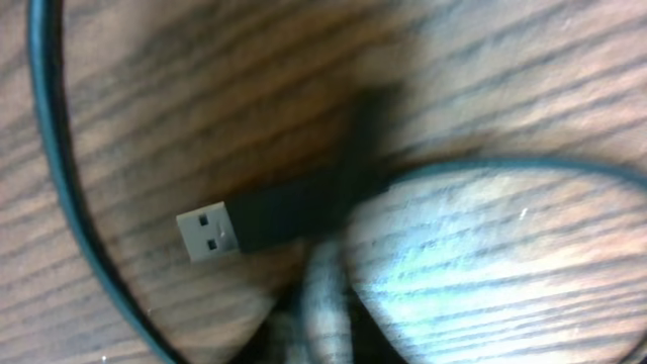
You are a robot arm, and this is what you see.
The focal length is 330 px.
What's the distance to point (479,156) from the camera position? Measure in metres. 0.078 metres
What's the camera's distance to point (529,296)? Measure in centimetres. 9.4 centimetres
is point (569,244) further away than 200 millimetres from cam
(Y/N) N
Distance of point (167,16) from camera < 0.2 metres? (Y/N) Y
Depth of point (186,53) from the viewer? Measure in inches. 2.8 inches
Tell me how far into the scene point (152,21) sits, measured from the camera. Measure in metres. 0.068 metres
